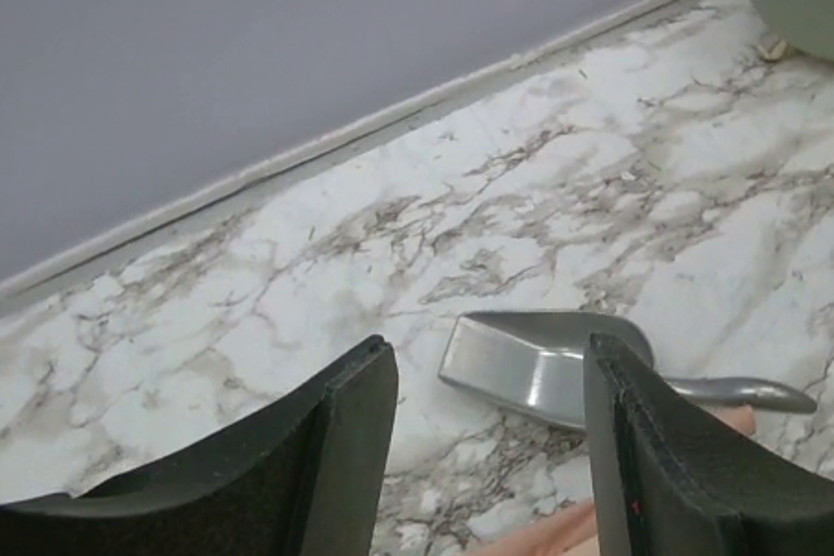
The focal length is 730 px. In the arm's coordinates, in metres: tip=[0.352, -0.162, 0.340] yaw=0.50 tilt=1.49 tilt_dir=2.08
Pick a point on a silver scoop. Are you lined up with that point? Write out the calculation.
Silver scoop: at (519, 359)
Spot straight below the gripper: (557, 544)
Error right in the picture ≈ -0.033 m
Error up in the picture ≈ 0.158 m
Picture right, in the arm's axes = (cos(yaw), sin(yaw)) = (cos(0.50), sin(0.50)) = (0.878, 0.479)
Picture up, in the arm's axes = (-sin(yaw), cos(yaw)) = (-0.479, 0.878)
Move = error right × picture right + error up × picture up = -0.033 × (0.878, 0.479) + 0.158 × (-0.479, 0.878) = (-0.105, 0.123) m
Goal = tip + move = (0.352, -0.162) + (-0.105, 0.123) = (0.247, -0.039) m
Length of the move = √((-0.105)² + 0.123²) = 0.162 m
Lined up (within 0.02 m)? 0.162 ≥ 0.02, so no
